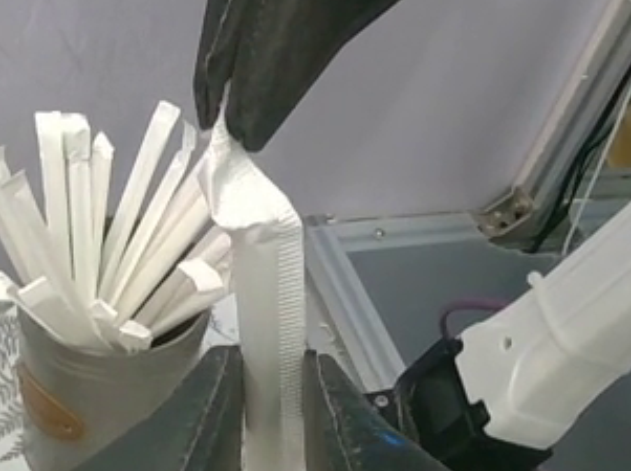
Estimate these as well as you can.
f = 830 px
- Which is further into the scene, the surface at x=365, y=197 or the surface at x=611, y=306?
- The surface at x=365, y=197
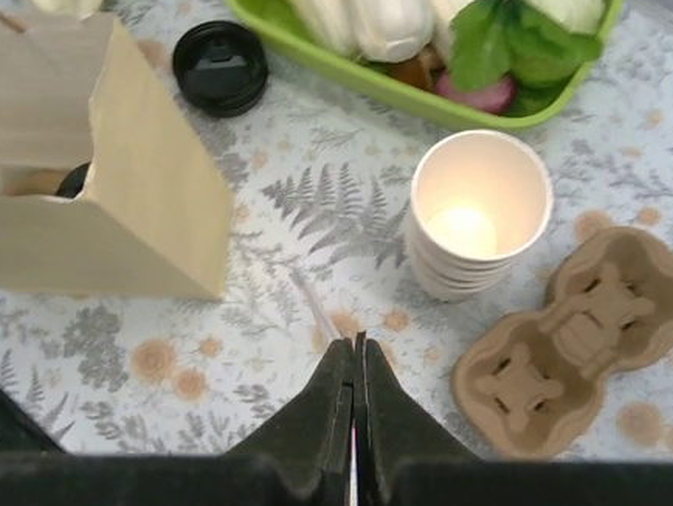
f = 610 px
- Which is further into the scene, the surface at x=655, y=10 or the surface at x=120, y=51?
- The surface at x=655, y=10
